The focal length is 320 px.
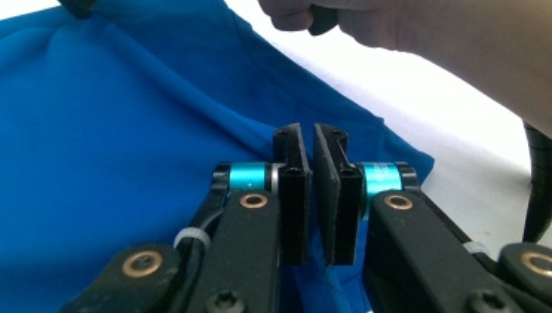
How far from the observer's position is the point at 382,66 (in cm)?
24.7

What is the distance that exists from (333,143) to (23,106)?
12.9 cm

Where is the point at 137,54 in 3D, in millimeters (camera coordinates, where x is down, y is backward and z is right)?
(-55, -171, -74)

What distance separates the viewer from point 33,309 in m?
0.10

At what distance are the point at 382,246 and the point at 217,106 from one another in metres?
0.12

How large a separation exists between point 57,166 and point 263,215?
10.8 centimetres

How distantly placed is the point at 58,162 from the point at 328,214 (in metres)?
0.12

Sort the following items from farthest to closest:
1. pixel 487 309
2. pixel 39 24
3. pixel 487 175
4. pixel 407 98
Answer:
pixel 407 98, pixel 487 175, pixel 39 24, pixel 487 309

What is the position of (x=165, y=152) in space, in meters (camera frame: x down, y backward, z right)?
(-0.002, -0.143, -0.049)

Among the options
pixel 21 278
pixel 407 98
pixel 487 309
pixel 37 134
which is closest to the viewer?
pixel 487 309

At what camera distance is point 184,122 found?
16.0 centimetres

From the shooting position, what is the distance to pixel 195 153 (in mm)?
146

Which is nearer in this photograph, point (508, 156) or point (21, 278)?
point (21, 278)

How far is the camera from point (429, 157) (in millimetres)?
184

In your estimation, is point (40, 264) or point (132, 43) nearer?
point (40, 264)

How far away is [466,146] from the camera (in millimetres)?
215

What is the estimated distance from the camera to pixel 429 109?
230mm

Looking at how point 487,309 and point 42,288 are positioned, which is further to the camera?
point 42,288

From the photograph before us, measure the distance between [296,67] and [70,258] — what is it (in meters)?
0.15

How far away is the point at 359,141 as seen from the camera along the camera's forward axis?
0.592 feet

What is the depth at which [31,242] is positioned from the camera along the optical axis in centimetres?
9.9

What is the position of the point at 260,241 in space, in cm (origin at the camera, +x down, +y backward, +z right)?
(1.6, -6.3, -0.3)
